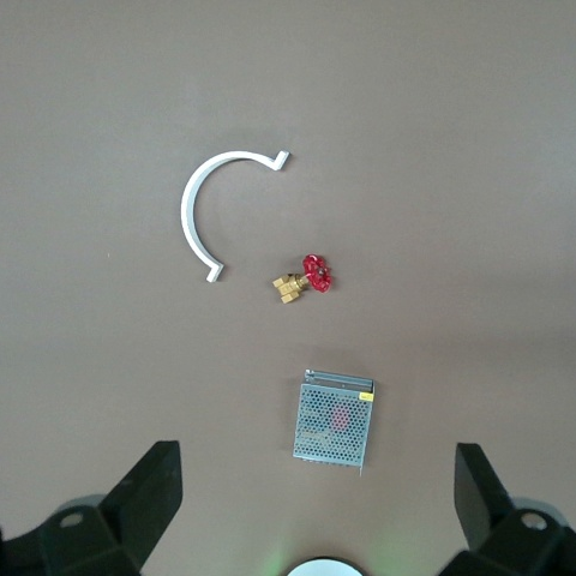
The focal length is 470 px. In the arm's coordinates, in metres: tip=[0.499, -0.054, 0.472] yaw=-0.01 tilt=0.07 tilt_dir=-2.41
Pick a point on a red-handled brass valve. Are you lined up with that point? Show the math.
Red-handled brass valve: at (315, 276)
Spot straight below the gripper: (356, 292)
Offset right in the picture ≈ -0.050 m
Offset up in the picture ≈ 0.026 m
Picture right, in the arm's axes = (cos(yaw), sin(yaw)) = (cos(-0.01), sin(-0.01)) = (1.000, -0.010)
Picture up, in the arm's axes = (-sin(yaw), cos(yaw)) = (0.010, 1.000)
Move = offset right * picture right + offset up * picture up = -0.050 * (1.000, -0.010) + 0.026 * (0.010, 1.000) = (-0.050, 0.026) m
Goal = tip + move = (0.499, -0.054) + (-0.050, 0.026) = (0.449, -0.028) m
Distance to move = sqrt((-0.050)^2 + 0.026^2) = 0.056 m
Lined up (within 0.02 m)? 0.056 >= 0.02, so no
